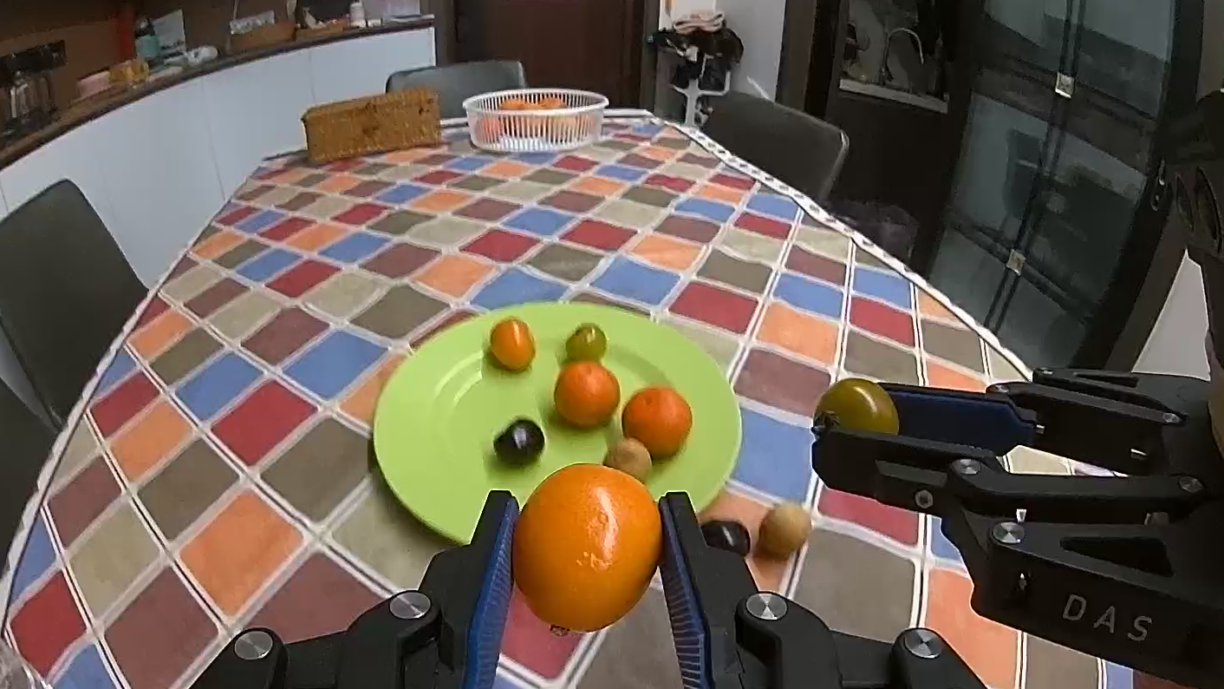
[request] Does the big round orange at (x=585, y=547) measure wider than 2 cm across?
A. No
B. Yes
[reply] B
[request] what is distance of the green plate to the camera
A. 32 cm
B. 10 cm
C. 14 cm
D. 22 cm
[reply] A
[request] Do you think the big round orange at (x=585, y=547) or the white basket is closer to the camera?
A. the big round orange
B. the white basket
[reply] A
